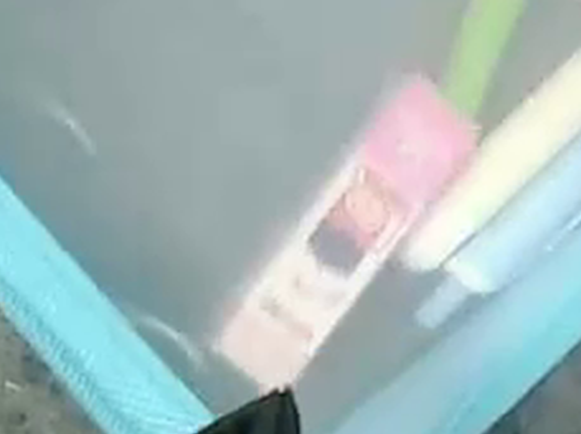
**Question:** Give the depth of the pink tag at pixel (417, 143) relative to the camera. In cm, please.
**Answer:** 21.4

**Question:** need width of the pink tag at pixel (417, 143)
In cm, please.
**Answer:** 1.7

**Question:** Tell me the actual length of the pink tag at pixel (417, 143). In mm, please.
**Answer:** 63

